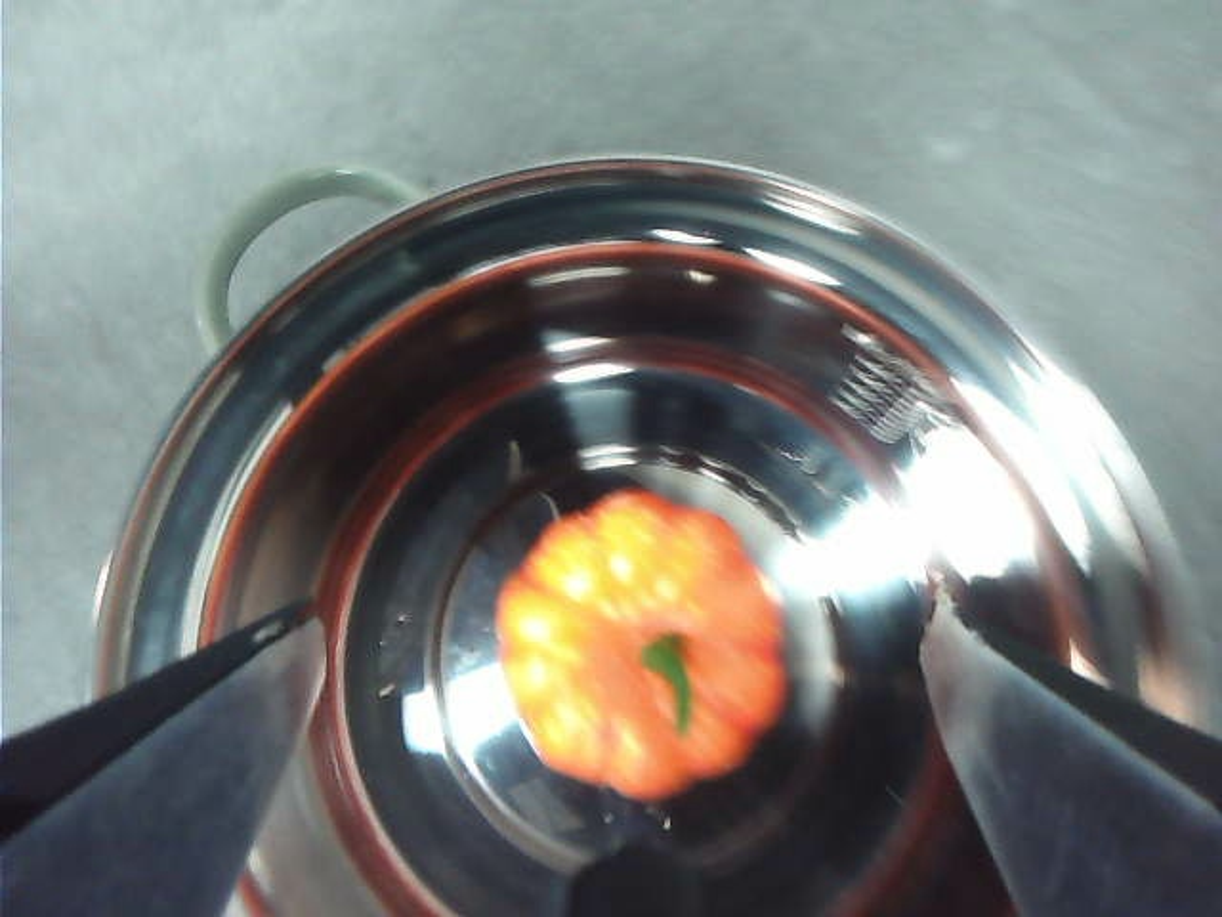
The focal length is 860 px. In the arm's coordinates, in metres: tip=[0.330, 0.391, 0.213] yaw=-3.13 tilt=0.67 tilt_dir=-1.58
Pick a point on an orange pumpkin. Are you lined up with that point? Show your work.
Orange pumpkin: pixel (640, 671)
Going straight down, the gripper lands at: (618, 658)
Gap right in the picture: about 0.005 m
Gap up in the picture: about -0.003 m
Picture right, in the arm's axes = (cos(yaw), sin(yaw)) = (cos(-3.13), sin(-3.13)) = (-1.000, -0.012)
Picture up, in the arm's axes = (-sin(yaw), cos(yaw)) = (0.012, -1.000)
Move = gap right * picture right + gap up * picture up = 0.005 * (-1.000, -0.012) + (-0.003) * (0.012, -1.000) = (-0.005, 0.003) m
Target = tip + move = (0.330, 0.391) + (-0.005, 0.003) = (0.325, 0.394) m
Distance to move = sqrt((-0.005)^2 + 0.003^2) = 0.006 m
Lined up (within 0.02 m)? 0.006 < 0.02, so yes
